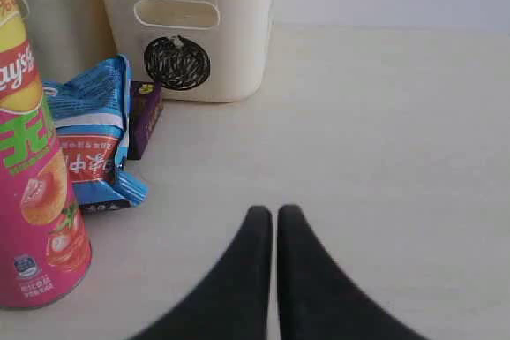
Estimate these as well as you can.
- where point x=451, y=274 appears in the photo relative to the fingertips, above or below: below
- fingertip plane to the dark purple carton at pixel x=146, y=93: 313 mm
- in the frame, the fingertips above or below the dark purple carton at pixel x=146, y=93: below
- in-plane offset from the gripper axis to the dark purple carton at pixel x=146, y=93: left by 129 mm and down by 54 mm
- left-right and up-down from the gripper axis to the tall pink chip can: left by 136 mm and down by 93 mm
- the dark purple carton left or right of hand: left
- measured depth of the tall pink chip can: 258 mm
